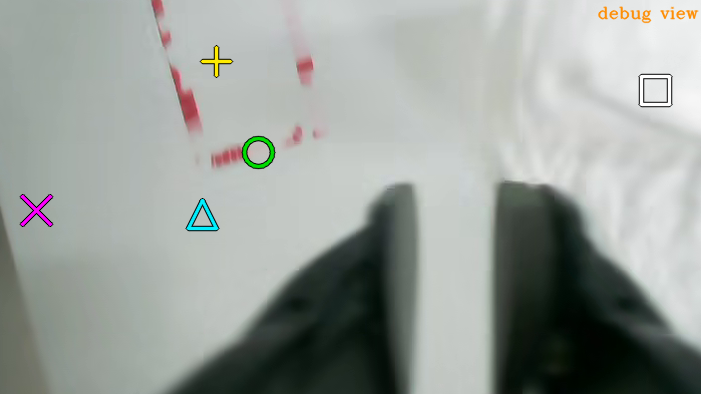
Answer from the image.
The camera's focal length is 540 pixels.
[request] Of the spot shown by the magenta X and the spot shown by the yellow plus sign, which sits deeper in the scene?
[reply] the spot shown by the magenta X
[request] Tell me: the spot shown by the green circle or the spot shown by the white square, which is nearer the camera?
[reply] the spot shown by the white square
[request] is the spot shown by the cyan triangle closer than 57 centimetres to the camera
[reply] yes
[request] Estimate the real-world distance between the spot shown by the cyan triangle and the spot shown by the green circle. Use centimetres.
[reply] 5.1 centimetres
